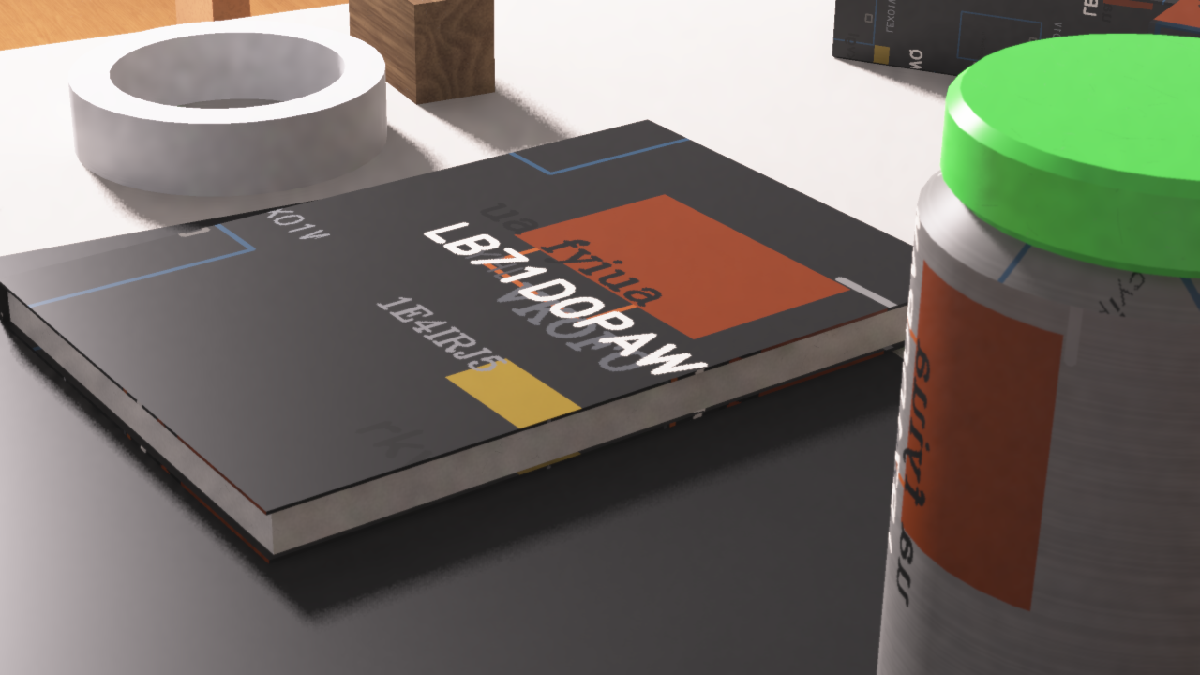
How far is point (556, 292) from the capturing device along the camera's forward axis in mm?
587

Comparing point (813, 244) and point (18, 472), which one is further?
point (813, 244)

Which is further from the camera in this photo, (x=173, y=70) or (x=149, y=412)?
(x=173, y=70)

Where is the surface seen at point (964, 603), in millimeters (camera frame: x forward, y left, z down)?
(351, -58, 42)

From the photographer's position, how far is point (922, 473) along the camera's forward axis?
0.354 meters

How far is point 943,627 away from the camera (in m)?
0.357

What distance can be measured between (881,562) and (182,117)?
290mm

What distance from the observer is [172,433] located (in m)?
0.515

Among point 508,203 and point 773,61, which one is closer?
point 508,203

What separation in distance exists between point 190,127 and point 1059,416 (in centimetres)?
40.3

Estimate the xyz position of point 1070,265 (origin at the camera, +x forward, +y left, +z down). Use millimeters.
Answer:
(321, -69, -10)

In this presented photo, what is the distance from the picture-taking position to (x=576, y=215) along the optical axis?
2.082 ft

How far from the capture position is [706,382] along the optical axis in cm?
55.2

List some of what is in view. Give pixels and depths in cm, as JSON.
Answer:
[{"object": "book", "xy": [459, 326], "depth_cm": 56.7}]

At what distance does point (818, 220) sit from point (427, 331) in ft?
0.432

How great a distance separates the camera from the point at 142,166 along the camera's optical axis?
0.682 m

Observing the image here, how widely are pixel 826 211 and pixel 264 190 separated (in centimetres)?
17.6

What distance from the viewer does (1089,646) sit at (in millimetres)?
340
